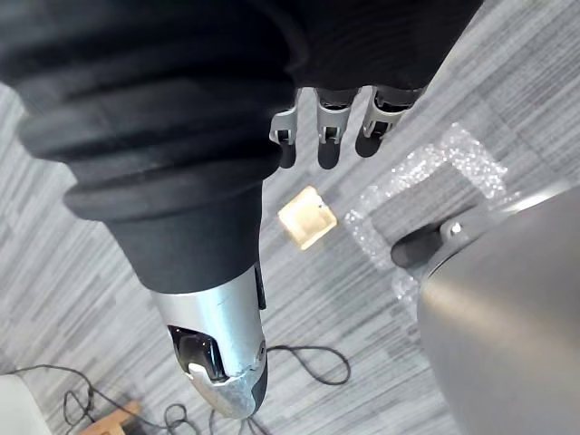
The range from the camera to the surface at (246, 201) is 7 centimetres.
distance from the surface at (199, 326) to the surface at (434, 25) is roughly 10 centimetres
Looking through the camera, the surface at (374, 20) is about 6 centimetres away.
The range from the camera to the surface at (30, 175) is 115 centimetres.
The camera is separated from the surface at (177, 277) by 7 centimetres.
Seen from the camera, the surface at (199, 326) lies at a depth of 7 centimetres.
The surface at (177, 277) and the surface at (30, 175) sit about 151 centimetres from each other.
